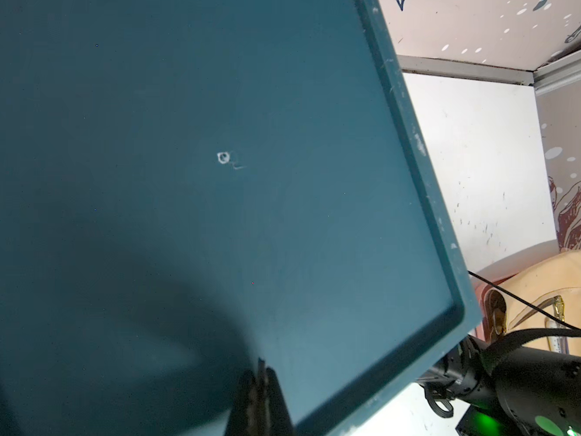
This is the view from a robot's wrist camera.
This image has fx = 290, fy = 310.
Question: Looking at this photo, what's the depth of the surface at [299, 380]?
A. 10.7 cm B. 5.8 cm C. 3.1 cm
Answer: A. 10.7 cm

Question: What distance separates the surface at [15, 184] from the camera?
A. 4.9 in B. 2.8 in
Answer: B. 2.8 in

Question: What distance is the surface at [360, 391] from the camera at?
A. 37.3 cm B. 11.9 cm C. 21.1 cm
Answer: B. 11.9 cm

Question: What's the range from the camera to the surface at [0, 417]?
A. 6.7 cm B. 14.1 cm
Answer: A. 6.7 cm

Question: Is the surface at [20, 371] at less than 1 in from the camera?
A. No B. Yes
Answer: A. No

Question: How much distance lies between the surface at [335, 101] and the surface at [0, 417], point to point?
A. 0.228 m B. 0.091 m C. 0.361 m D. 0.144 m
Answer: D. 0.144 m

